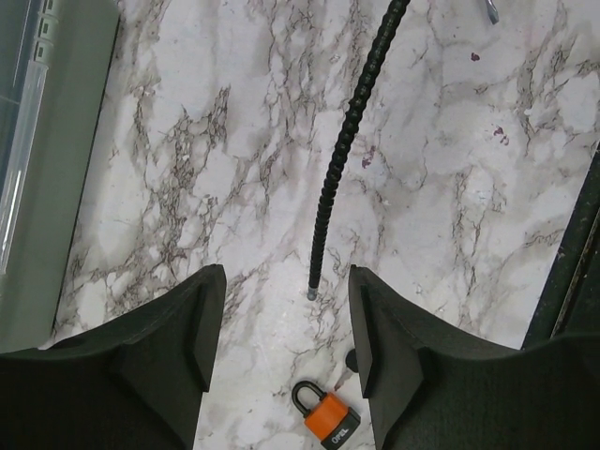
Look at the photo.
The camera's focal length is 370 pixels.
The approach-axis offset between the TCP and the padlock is 7 mm.
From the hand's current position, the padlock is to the right.
